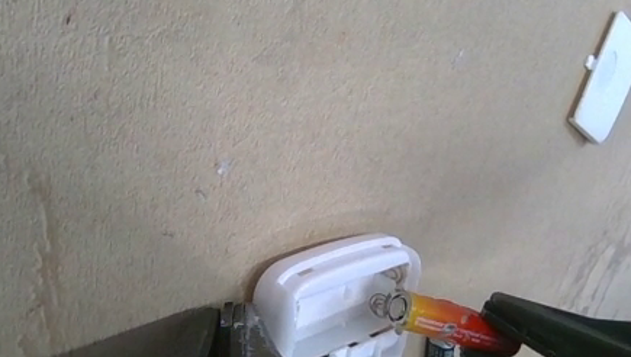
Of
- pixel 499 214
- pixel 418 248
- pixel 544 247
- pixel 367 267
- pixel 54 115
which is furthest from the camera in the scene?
pixel 544 247

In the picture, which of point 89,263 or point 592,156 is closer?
point 89,263

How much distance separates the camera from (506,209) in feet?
0.82

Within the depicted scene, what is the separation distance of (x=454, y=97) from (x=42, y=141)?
0.13m

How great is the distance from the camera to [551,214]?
286 mm

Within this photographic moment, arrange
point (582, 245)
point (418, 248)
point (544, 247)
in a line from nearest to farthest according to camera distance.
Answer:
point (418, 248) → point (544, 247) → point (582, 245)

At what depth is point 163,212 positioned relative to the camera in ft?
0.42

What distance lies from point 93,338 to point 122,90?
5.1 centimetres

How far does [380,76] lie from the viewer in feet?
0.55

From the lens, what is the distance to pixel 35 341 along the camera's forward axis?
11.4 centimetres

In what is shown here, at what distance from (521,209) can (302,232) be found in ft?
0.42

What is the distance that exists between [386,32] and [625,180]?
0.24 meters

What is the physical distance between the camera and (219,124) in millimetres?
133

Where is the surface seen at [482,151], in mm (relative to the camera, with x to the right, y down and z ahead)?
(57, -9, 221)

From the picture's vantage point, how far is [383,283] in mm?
174

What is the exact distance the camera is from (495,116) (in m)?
0.22

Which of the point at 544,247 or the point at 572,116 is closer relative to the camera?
the point at 572,116

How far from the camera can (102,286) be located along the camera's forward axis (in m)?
0.12

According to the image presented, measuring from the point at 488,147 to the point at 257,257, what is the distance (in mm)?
106

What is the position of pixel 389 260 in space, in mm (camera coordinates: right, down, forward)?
(20, 23, 173)

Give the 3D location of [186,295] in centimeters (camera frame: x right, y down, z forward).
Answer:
(-3.0, 2.7, 13.9)

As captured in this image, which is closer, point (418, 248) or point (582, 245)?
point (418, 248)

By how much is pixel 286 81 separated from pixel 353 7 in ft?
0.09
